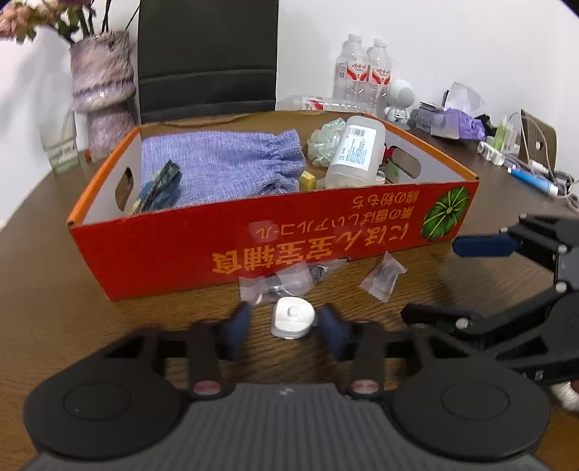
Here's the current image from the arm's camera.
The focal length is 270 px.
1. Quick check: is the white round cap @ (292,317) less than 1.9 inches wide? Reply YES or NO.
YES
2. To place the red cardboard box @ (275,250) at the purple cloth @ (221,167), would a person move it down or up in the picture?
Up
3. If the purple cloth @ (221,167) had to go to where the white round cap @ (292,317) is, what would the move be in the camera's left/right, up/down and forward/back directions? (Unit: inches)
2.4 inches to the right, 4.4 inches down, 2.3 inches back
